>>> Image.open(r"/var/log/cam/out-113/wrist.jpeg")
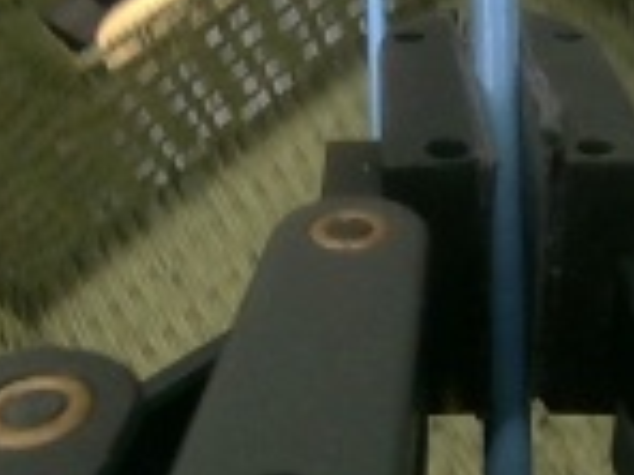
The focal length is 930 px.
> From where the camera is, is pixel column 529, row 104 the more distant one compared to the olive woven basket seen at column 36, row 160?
nope
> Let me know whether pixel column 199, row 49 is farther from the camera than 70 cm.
nope
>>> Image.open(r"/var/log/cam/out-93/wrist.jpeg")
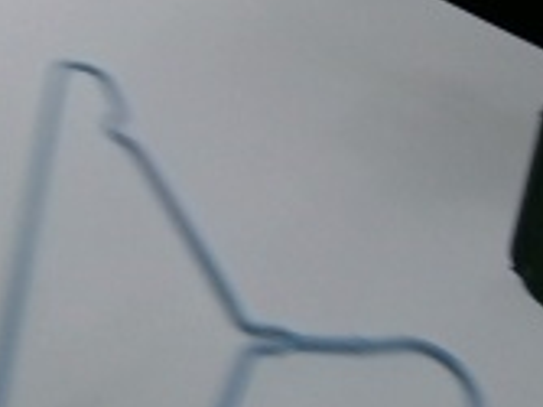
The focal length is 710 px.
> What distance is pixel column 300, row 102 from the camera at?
roughly 46.3 cm
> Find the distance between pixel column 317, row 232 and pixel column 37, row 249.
roughly 14.2 cm
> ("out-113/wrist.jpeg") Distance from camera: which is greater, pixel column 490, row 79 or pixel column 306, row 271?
pixel column 490, row 79
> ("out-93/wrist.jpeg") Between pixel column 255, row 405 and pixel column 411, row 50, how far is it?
roughly 36.2 cm
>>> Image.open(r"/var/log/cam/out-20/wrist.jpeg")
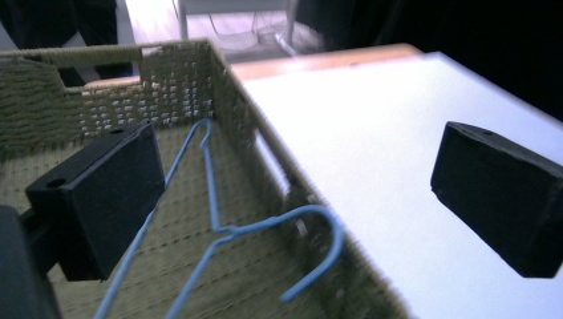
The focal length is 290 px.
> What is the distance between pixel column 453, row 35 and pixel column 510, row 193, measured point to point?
roughly 158.1 cm
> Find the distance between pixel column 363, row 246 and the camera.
roughly 31.0 cm
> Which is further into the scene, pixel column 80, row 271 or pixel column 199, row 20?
pixel column 199, row 20
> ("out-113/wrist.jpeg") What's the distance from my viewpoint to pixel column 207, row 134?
roughly 38.4 cm
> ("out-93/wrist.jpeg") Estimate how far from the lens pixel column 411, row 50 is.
roughly 56.3 cm
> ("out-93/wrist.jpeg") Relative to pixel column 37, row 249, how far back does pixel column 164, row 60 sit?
roughly 15.0 cm
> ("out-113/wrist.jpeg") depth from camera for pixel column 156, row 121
roughly 37.1 cm
